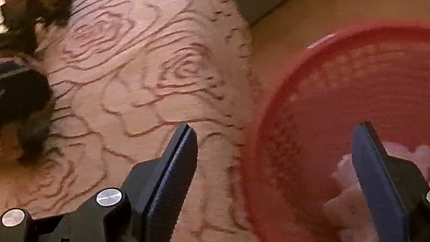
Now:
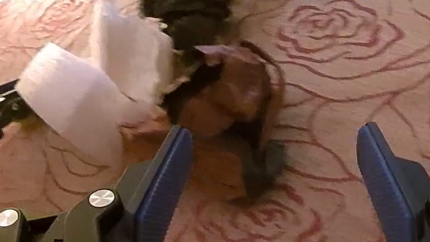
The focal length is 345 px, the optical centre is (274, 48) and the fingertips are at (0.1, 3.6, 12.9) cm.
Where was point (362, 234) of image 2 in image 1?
[96, 170]
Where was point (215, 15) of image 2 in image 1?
[20, 48]
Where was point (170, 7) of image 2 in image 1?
out of view
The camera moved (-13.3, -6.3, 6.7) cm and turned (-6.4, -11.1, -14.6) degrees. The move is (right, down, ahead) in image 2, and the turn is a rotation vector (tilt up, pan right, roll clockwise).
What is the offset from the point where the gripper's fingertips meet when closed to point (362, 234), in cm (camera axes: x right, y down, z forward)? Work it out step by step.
In image 1: (96, 170)
Lens distortion: too large to triangulate
Depth by eye ≈ 14.9 cm
Right of the camera ≈ 4.4 cm
Down from the camera ≈ 9.2 cm
From the fingertips = (right, down, depth) - fingertips = (4.4, 9.2, 14.9) - (0.1, 3.6, 12.9) = (4.3, 5.6, 2.0) cm
Would closing now pinch that exact spot? no
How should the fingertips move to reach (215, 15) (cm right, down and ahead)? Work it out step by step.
In image 1: (20, 48)
Lens distortion: too large to triangulate
Depth by eye ≈ 22.9 cm
Right of the camera = (x - centre x) × depth / focal length = (215 - 274) × 22.9 / 345 = -3.9 cm
Down from the camera = (y - centre y) × depth / focal length = (15 - 48) × 22.9 / 345 = -2.2 cm
From the fingertips = (right, down, depth) - fingertips = (-3.9, -2.2, 22.9) - (0.1, 3.6, 12.9) = (-4.0, -5.8, 10.0) cm
Would closing now pinch that exact spot? no
